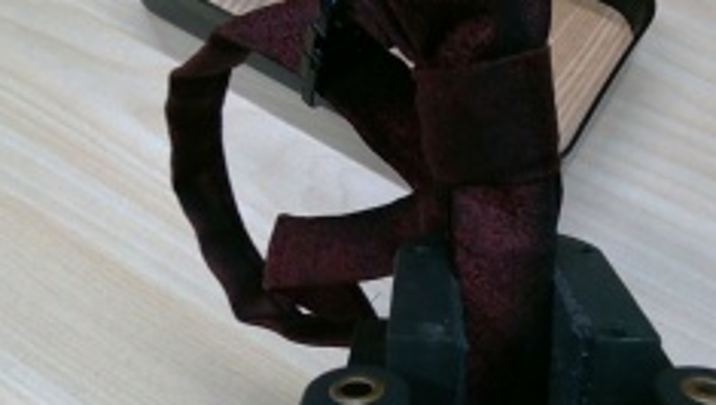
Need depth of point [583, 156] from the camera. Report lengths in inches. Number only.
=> 9.6
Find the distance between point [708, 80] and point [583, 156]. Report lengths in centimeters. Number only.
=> 6.4
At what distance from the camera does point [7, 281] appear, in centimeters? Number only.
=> 24.6
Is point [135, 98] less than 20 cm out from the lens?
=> no
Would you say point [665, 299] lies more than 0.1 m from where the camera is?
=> yes
